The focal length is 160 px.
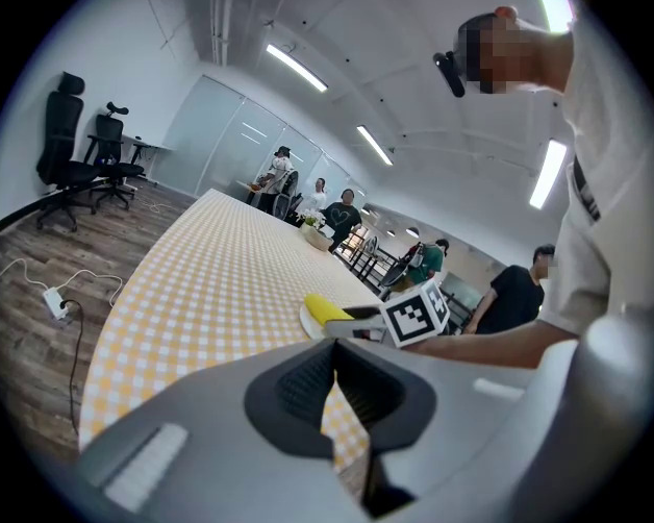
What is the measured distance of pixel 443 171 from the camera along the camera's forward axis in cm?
317.6

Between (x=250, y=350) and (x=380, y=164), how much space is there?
556.7 cm

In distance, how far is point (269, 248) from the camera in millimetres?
529

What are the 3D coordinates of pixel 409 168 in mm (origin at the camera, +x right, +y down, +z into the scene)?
(2453, -2774, 3917)

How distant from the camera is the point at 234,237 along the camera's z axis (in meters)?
0.450

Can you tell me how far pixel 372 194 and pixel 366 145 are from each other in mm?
1579

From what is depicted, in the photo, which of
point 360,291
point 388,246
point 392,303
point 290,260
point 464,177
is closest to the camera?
point 392,303

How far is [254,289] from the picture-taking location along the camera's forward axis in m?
0.298

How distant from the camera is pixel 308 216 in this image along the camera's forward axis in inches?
42.02

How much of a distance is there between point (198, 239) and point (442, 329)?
50.4 centimetres

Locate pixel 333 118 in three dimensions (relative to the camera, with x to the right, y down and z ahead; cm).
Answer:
(15.2, -352.4, 304.2)

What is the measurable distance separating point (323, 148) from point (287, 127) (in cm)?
99.4

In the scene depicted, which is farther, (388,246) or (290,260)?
(388,246)

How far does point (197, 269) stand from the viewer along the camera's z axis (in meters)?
0.242

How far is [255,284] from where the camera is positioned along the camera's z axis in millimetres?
312

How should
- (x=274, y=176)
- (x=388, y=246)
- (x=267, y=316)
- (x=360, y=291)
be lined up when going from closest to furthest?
(x=267, y=316) → (x=360, y=291) → (x=274, y=176) → (x=388, y=246)

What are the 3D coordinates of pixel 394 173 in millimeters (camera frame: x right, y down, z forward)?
(2101, -2766, 4302)

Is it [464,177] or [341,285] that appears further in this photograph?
[464,177]

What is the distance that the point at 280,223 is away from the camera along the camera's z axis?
3.343ft

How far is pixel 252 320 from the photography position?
0.228m

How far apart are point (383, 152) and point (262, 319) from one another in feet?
12.545

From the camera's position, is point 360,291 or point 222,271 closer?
point 222,271

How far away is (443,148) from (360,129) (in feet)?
5.117
